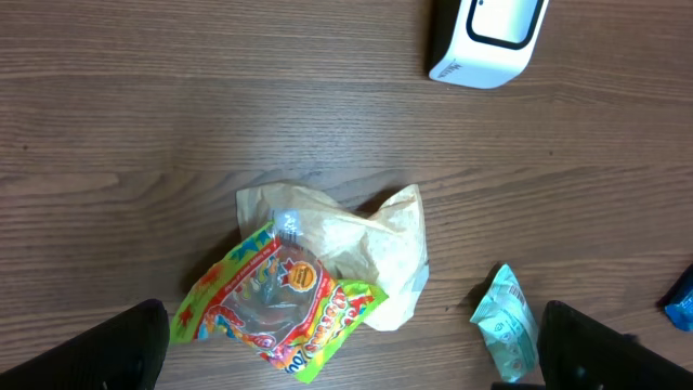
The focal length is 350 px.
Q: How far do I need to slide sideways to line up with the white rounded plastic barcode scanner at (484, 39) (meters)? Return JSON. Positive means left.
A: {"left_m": -0.129}
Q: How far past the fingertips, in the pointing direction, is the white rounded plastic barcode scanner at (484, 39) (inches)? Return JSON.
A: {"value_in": 11.5}
